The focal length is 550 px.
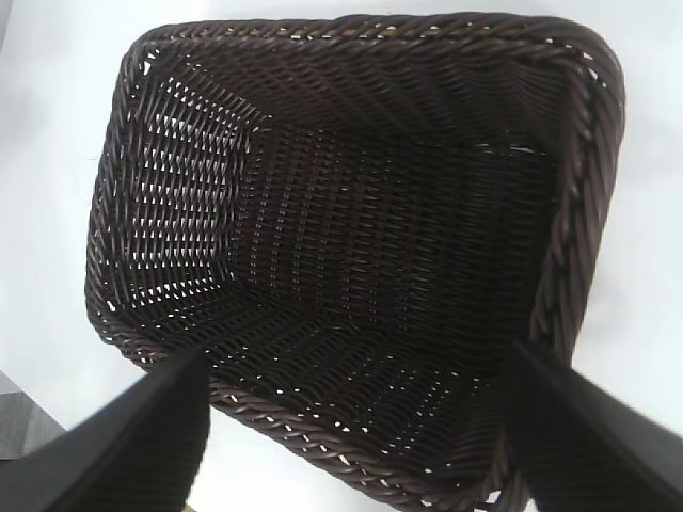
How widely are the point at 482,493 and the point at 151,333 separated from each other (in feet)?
0.718

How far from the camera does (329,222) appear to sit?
352 mm

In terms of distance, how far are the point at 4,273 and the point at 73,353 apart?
0.153 m

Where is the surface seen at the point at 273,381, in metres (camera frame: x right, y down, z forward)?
(-0.037, 0.071, 0.283)

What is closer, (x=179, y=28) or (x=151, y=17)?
(x=179, y=28)

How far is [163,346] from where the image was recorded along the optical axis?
0.316 meters

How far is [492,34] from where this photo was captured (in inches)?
7.84

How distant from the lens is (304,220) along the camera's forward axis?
0.363m

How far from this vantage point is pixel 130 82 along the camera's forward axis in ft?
1.128

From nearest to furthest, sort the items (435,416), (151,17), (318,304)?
(435,416) → (318,304) → (151,17)

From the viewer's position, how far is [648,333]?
0.826 feet

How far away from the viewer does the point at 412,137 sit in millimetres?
326

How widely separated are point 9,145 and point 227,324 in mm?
428

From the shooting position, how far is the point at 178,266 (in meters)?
0.383

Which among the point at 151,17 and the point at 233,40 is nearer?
the point at 233,40

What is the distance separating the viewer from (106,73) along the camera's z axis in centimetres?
51.9

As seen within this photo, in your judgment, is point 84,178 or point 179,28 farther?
point 84,178

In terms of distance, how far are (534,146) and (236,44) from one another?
0.165 metres

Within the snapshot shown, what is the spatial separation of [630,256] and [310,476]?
23.9 cm

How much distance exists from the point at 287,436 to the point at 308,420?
1.2 centimetres

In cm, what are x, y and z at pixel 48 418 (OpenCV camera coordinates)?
(-29.4, 17.3, 54.9)

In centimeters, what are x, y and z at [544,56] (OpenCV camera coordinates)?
(6.8, -6.4, 18.8)

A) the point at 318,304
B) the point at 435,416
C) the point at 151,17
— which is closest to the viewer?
the point at 435,416
